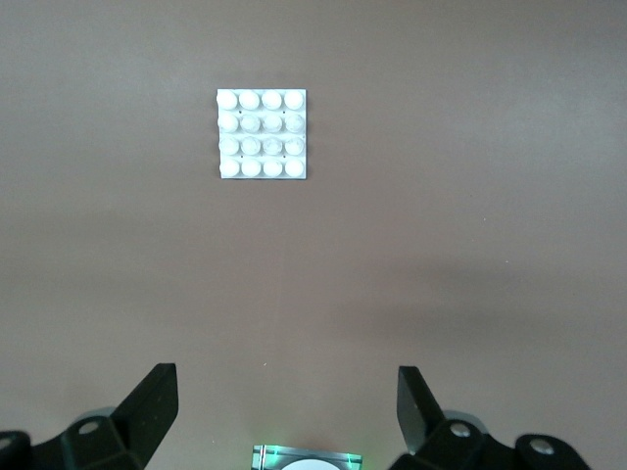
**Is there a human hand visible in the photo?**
No.

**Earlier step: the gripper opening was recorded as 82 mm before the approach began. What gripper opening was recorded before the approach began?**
82 mm.

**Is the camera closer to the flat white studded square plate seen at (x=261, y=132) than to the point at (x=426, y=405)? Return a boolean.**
False

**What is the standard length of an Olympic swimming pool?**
50 metres.

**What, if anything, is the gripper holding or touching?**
Nothing.

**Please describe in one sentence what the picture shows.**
A pale square piece with rows of round studs lies on a plain brownish-grey surface, with two black gripper fingers and part of a green-lit object visible at the bottom edge.

